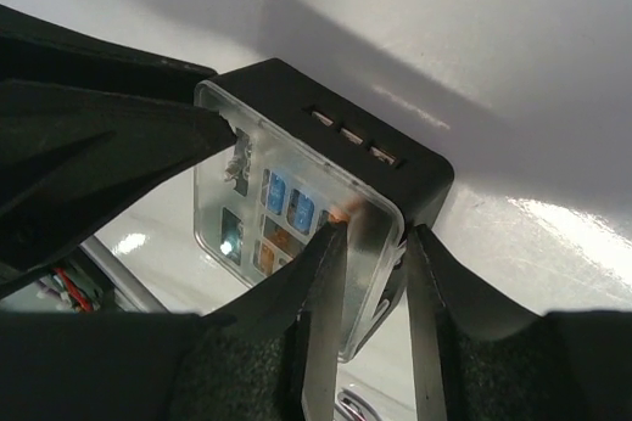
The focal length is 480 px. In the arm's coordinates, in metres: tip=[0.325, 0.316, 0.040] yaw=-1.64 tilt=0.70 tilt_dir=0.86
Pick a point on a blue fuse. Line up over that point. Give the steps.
Blue fuse: pixel (275, 201)
Spot straight below the gripper: (367, 231)
Error right in the picture ≈ -0.037 m
Error up in the picture ≈ 0.000 m
Picture right, in the arm's axes = (cos(yaw), sin(yaw)) = (cos(-1.64), sin(-1.64)) = (-0.069, -0.998)
Picture up, in the arm's axes = (-sin(yaw), cos(yaw)) = (0.998, -0.069)
Move = error right × picture right + error up × picture up = -0.037 × (-0.069, -0.998) + 0.000 × (0.998, -0.069) = (0.003, 0.037) m
New position = tip + move = (0.325, 0.316) + (0.003, 0.037) = (0.328, 0.353) m
Distance to move = √(0.003² + 0.037²) = 0.037 m
Lined up already (within 0.02 m)? 0.037 ≥ 0.02, so no
